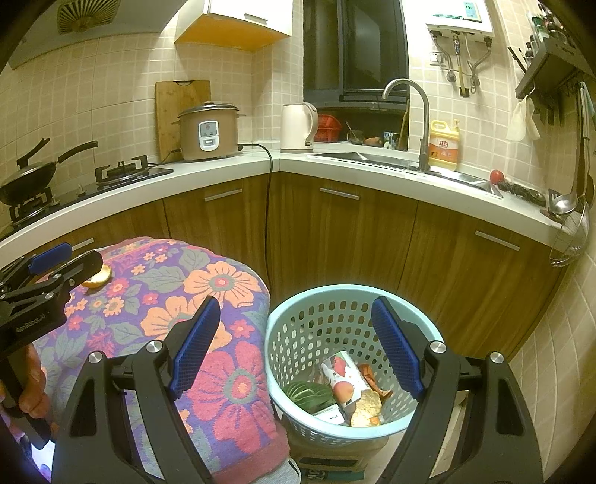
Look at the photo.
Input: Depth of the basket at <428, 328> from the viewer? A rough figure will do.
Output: Approximately 30 cm.
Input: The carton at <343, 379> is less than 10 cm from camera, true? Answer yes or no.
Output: No.
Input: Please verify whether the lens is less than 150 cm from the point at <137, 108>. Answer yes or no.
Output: Yes.
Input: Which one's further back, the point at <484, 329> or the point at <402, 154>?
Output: The point at <402, 154>.
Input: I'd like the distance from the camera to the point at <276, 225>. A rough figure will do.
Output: Approximately 90 cm.
